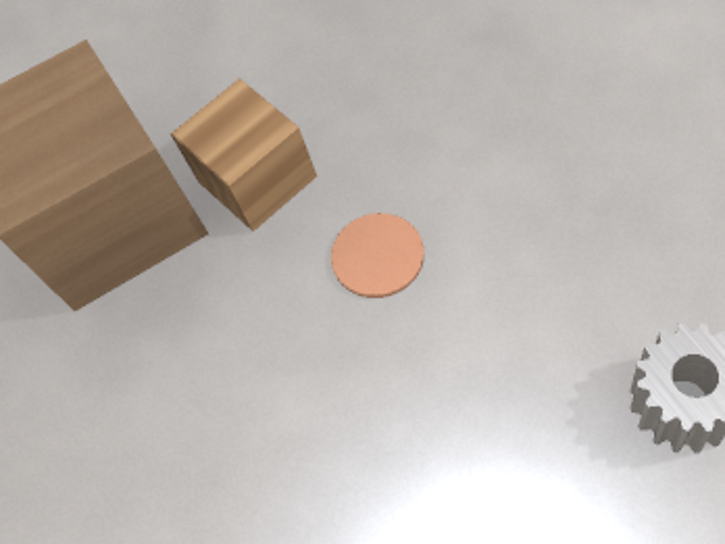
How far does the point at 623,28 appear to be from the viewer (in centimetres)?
26.8

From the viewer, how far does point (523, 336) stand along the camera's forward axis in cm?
23.0

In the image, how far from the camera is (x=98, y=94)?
0.23 meters

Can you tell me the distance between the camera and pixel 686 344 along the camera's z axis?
205mm

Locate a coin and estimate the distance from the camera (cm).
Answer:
[378, 255], 24.5 cm

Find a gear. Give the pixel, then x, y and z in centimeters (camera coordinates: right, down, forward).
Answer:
[698, 369], at (7.6, 2.2, 21.0)

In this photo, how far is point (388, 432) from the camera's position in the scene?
225 millimetres

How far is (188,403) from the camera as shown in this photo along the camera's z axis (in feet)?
0.78

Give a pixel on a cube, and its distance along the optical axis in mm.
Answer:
(246,153), 240 mm

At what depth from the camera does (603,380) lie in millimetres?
222

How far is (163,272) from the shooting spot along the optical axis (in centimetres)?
25.5
